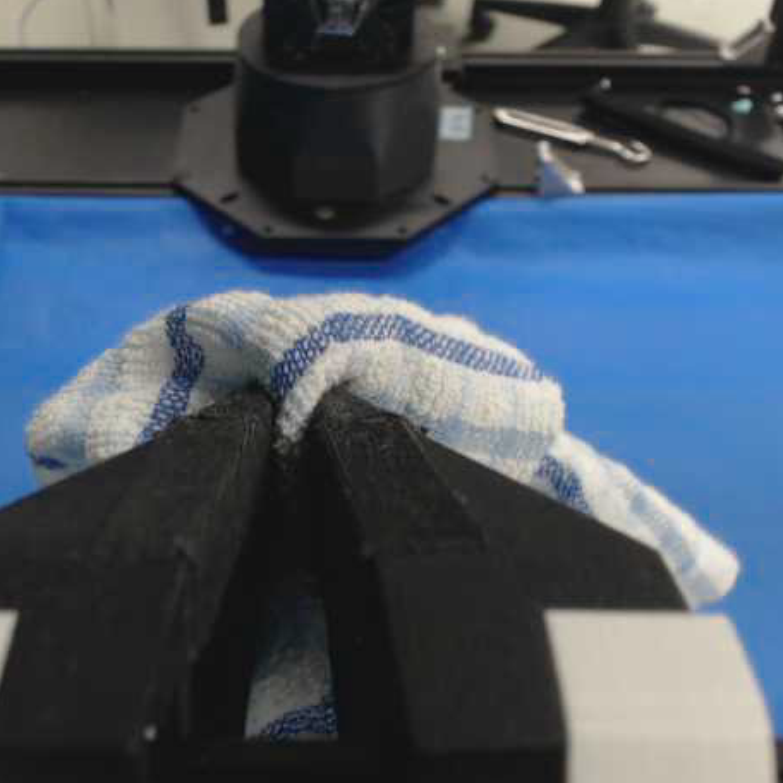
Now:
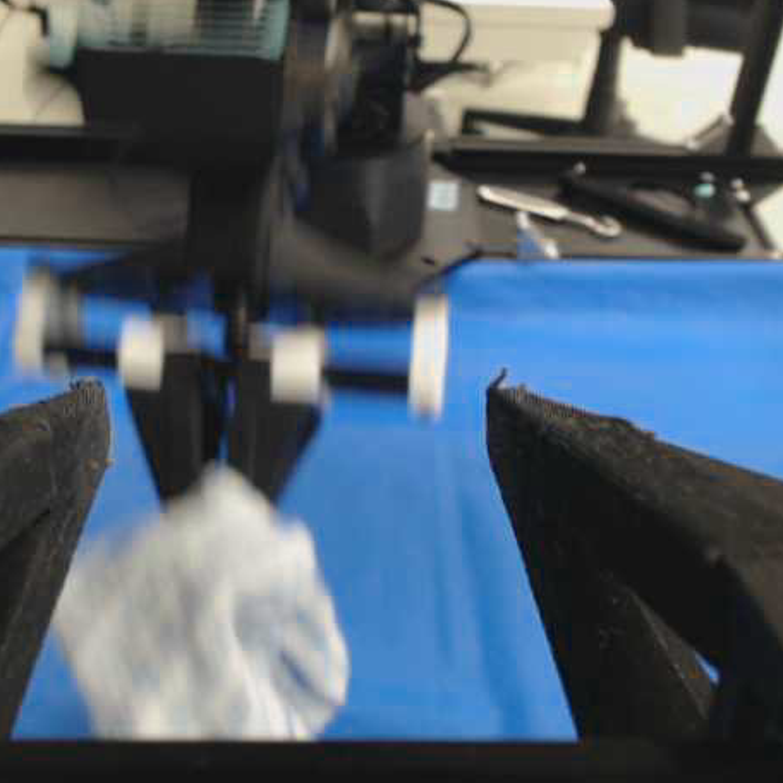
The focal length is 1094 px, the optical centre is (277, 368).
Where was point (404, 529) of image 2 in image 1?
hidden
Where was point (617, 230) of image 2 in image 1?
[646, 156]
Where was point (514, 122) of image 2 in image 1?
[527, 12]
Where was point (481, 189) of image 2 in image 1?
[497, 111]
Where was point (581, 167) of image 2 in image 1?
[606, 82]
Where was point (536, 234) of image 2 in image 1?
[559, 166]
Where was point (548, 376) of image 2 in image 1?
[573, 331]
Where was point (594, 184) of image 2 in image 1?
[621, 102]
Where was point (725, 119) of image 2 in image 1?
[765, 26]
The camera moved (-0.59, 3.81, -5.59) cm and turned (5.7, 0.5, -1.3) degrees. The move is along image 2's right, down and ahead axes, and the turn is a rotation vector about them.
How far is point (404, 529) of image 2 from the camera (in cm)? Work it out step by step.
Same point in image 1: hidden, so can't triangulate
Depth by eye: about 55.7 cm
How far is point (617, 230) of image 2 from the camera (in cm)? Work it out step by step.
Same point in image 1: (646, 156)
Lens distortion: small
Corrected for the turn = (646, 156) rotated by (-5.7, -0.5, 1.3) degrees = (634, 276)
Shift in y = 276 - 230 = 46 px
Pixels from centre = 276 - 368 = -92 px
Depth = (focal length * move down - pixels from centre * move ahead) / shift = (1094 * 3.81 - (-92) * (-5.59)) / 46 = (4168.14 - 514.28) / 46 = 3653.86 / 46 = 79.4 cm
